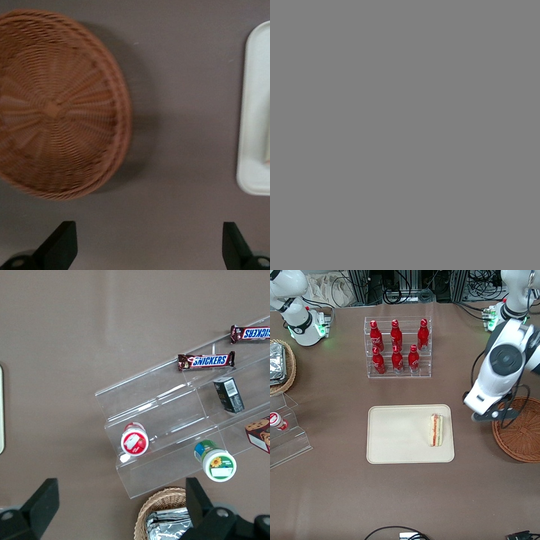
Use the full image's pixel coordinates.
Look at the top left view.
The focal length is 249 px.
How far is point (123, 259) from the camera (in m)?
0.504
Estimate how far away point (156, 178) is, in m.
0.443
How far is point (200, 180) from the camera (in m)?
0.433
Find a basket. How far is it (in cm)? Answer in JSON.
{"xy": [40, 104], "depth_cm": 42.3}
